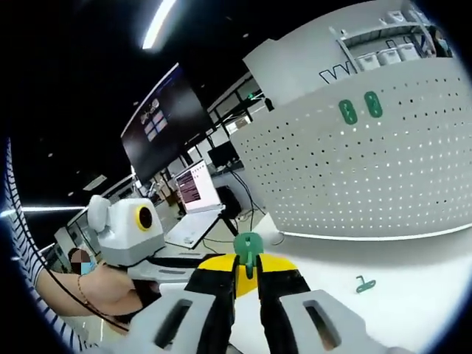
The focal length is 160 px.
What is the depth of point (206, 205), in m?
0.77
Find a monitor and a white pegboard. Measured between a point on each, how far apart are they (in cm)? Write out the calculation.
Monitor: at (194, 182), depth: about 77.4 cm
White pegboard: at (369, 186), depth: about 24.1 cm
Offset in the image plane: about 51.3 cm
Depth offset = 77.4 - 24.1 = 53.3 cm
Distance = sqrt(offset in the image plane^2 + depth offset^2) = sqrt(51.3^2 + 53.3^2) = 74.0 cm
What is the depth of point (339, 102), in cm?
20.8
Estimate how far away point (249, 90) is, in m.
3.37
